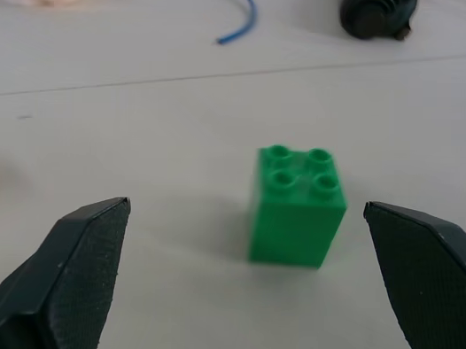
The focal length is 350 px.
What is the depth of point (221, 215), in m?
0.164
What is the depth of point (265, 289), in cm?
13.6
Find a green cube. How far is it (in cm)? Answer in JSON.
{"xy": [298, 210], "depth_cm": 13.2}
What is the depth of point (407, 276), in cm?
8.0
